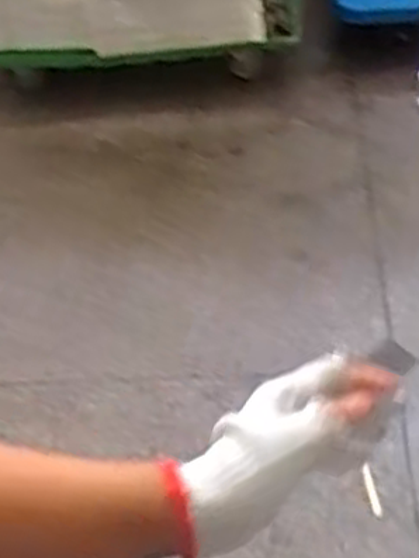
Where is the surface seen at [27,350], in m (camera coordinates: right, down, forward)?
(-0.324, 0.126, 1.668)

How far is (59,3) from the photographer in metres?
1.79

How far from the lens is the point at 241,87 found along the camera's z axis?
204.9 cm

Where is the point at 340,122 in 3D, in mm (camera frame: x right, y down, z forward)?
(285, -338, 1973)

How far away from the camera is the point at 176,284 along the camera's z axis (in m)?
1.79

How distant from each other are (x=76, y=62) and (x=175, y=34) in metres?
0.23

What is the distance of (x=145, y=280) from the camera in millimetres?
1784

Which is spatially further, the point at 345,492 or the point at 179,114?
the point at 179,114

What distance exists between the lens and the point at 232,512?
52.6 cm

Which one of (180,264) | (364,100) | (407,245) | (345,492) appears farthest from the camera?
(364,100)

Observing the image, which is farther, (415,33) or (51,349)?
(415,33)

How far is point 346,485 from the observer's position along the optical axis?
1.47 meters

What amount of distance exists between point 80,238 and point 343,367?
1.40m

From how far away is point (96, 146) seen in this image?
2.07 m

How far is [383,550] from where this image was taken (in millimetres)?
1396

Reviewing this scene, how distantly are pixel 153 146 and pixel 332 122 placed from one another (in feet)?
1.32

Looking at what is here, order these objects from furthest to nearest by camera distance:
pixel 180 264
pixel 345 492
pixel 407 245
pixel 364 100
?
pixel 364 100 → pixel 180 264 → pixel 407 245 → pixel 345 492

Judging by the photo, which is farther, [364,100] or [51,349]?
[364,100]

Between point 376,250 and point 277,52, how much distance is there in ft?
1.93

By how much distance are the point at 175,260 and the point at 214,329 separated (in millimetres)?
189

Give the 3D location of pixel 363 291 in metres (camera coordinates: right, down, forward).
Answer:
(0.280, 0.022, 1.681)

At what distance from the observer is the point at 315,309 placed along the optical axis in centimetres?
170.3

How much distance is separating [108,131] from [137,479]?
5.365 ft
